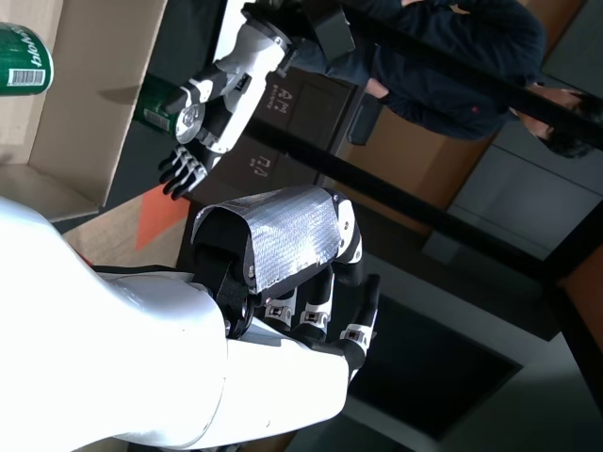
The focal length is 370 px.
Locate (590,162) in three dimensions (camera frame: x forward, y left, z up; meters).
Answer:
(1.844, -1.445, 0.334)

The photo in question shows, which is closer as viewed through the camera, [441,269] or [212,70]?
[212,70]

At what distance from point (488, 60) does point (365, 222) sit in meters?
1.428

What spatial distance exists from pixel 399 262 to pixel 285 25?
1.954 metres

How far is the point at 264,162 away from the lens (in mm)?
2158

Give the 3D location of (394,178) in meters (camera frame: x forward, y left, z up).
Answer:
(2.251, -0.551, 0.305)

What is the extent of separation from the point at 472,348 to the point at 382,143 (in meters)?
1.462

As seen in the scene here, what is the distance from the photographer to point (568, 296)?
71.9 cm

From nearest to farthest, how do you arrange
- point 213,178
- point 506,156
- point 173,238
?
point 506,156, point 213,178, point 173,238

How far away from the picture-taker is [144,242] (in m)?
2.496

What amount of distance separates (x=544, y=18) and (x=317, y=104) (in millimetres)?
1059

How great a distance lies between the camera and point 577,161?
73.23 inches

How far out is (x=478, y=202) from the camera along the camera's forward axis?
6.904 feet

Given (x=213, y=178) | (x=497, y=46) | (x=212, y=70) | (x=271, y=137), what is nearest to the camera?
(x=212, y=70)

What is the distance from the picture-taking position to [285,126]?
1.960 meters

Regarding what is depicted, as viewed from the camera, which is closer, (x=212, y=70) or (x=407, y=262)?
(x=212, y=70)

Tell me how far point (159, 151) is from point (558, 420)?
285.3 cm

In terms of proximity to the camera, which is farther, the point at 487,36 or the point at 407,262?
the point at 407,262

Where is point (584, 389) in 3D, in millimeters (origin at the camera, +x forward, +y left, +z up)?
(2159, -1657, -950)

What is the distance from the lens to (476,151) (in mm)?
2032

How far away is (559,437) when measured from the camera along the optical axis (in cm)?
237.6

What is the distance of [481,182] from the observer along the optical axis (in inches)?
80.70

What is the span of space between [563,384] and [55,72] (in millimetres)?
2787
